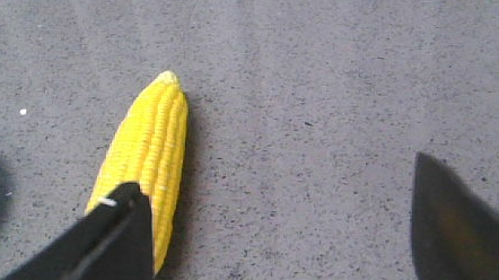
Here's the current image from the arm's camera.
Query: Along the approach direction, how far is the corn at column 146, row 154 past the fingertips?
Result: Close to 197 mm.
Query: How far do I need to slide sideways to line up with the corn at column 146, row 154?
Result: Looks like 82 mm to the left.
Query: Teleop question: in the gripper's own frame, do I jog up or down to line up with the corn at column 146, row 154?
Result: It's down in the gripper's frame.
